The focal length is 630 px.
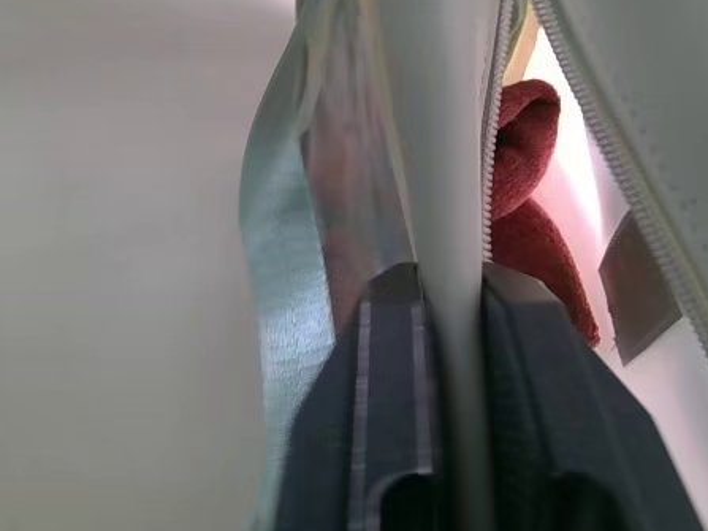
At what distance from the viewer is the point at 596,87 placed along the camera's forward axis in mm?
101

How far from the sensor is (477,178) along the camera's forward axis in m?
0.084

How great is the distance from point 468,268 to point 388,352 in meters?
0.017

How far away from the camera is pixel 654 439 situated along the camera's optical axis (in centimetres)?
6.0

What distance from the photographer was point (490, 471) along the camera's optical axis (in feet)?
0.231

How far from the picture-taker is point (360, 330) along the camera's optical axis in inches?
2.88

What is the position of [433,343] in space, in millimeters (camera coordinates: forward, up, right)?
(74, -9, 9)

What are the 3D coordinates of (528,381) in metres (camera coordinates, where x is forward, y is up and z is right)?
(0.064, -0.012, 0.018)

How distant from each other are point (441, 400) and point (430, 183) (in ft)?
0.096

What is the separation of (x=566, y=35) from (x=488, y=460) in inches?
2.91

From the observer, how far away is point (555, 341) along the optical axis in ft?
0.223

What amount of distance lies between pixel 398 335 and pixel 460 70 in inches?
1.57

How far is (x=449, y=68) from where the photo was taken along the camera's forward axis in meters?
0.086

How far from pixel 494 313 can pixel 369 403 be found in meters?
0.020

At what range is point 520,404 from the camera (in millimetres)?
63

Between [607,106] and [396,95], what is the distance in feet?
0.123

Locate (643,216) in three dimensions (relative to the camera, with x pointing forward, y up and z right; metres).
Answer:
(0.095, 0.008, 0.045)

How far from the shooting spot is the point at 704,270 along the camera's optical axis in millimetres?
88
